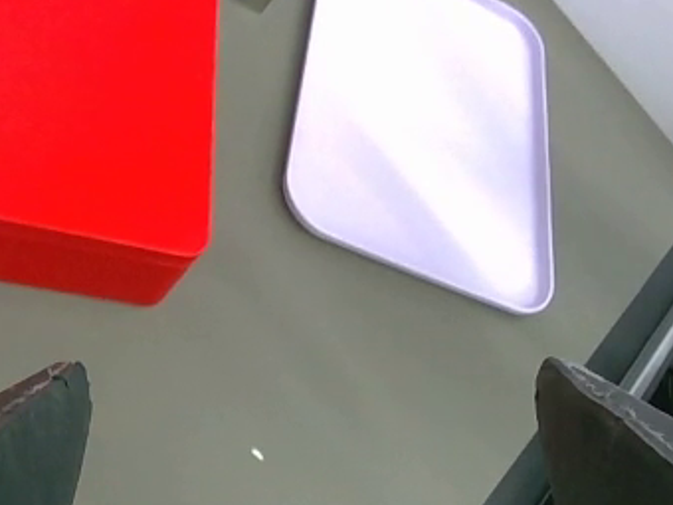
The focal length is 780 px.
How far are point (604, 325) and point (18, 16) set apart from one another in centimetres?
46.6

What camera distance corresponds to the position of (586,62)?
0.760m

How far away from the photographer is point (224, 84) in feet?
1.702

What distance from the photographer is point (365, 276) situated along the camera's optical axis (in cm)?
50.8

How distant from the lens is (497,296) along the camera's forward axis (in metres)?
0.559

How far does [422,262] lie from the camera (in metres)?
0.536

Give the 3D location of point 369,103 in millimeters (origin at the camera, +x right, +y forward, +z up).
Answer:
(24, 578, 109)

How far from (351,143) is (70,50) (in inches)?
8.70

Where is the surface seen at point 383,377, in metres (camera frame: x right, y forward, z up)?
(0.029, 0.481, -0.078)

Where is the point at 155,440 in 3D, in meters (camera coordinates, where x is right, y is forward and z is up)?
(-0.094, 0.392, -0.097)

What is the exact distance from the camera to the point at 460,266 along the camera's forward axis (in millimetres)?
553

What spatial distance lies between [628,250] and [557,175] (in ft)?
0.291

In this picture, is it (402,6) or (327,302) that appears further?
(402,6)

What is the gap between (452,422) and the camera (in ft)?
1.617

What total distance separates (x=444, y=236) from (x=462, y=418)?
13.2cm

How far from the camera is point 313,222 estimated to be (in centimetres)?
49.4

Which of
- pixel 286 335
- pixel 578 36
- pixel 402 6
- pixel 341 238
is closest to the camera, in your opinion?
pixel 286 335

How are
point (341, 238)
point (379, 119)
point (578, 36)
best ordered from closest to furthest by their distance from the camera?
point (341, 238) → point (379, 119) → point (578, 36)

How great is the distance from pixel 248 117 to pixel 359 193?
91 millimetres

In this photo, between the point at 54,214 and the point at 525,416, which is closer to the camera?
the point at 54,214

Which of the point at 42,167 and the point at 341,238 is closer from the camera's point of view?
the point at 42,167

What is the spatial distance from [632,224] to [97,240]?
497 millimetres

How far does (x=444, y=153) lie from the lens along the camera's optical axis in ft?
1.955
